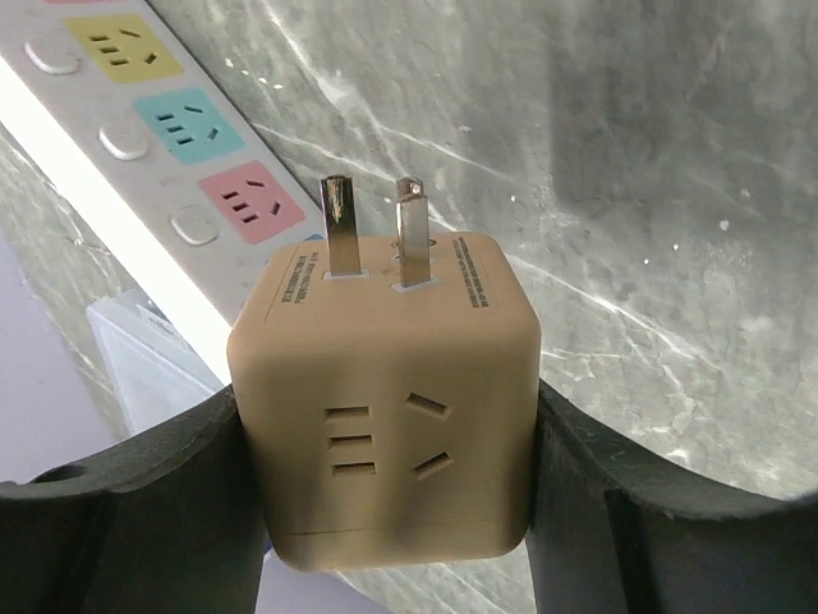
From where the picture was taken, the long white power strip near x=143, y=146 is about 0.210 m away.
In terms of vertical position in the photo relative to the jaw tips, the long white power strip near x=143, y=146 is further up.
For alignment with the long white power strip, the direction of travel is left.
